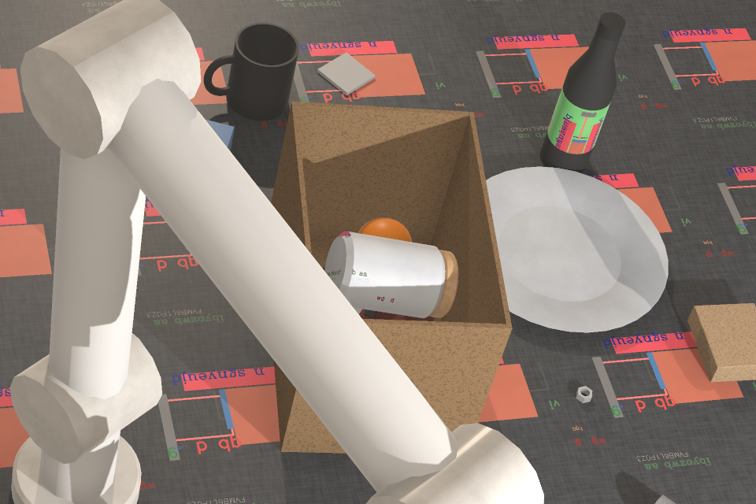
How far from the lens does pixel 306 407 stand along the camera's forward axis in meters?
2.025

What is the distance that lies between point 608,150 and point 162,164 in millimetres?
1039

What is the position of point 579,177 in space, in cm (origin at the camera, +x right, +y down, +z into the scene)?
(24.6, -9.1, 240.8)

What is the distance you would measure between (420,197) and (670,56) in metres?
0.537

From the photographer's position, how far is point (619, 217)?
2380 millimetres

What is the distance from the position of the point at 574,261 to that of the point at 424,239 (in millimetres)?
182

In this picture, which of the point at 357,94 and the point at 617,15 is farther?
the point at 357,94

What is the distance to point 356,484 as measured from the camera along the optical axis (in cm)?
207.0

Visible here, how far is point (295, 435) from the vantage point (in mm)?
2060

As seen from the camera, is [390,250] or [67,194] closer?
[67,194]

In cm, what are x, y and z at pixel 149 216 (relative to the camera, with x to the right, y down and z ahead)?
(-26.2, -4.1, 226.3)

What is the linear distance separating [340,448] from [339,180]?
1.019 ft

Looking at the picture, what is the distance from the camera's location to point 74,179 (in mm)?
1628

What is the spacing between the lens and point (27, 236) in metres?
2.211

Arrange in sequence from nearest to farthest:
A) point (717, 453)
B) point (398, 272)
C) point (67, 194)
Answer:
point (67, 194) < point (398, 272) < point (717, 453)

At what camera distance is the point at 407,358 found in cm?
197.8

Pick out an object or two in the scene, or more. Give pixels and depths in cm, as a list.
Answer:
- mug [258,72]: 233.4 cm
- tile [346,73]: 246.9 cm

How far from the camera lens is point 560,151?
239.9cm
